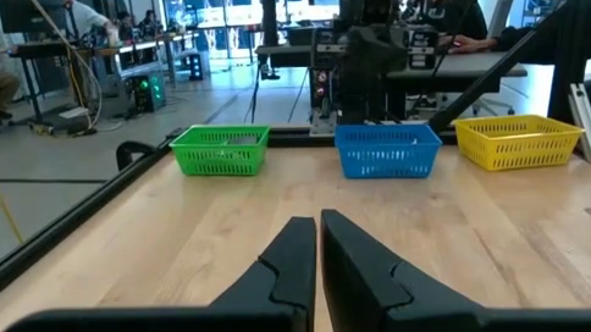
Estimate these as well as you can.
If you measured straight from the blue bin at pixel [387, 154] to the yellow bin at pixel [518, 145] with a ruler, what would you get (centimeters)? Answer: The distance is about 19.2 centimeters.
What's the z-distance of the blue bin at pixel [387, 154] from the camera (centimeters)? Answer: It's 58.1 centimeters away.
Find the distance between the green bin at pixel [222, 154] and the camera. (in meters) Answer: 0.636 meters, roughly.
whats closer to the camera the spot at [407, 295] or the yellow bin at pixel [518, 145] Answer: the spot at [407, 295]
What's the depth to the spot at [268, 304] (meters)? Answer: It's 0.060 meters away.
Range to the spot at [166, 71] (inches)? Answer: Looks like 171.4 inches.
